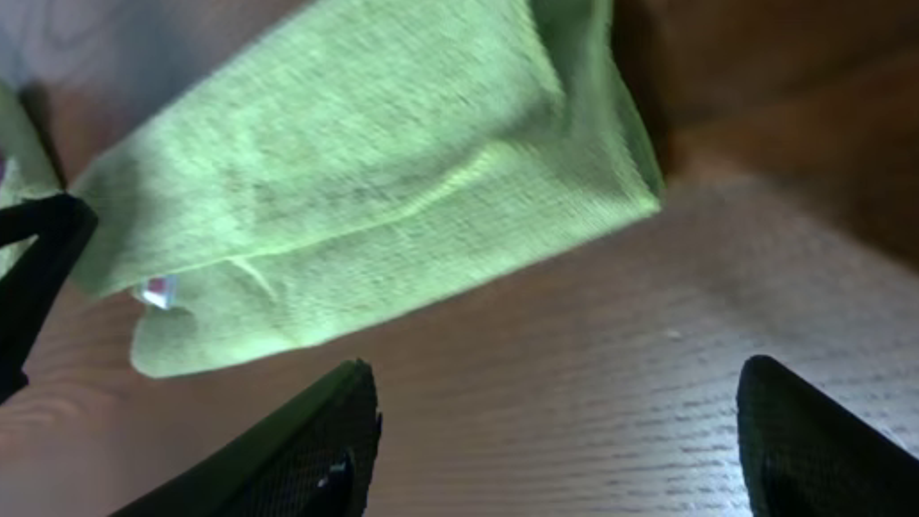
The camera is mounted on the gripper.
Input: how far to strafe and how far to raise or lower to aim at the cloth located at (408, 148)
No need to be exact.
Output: Left: 0.04 metres and up: 0.01 metres
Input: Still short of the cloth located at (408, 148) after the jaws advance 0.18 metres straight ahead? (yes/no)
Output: No
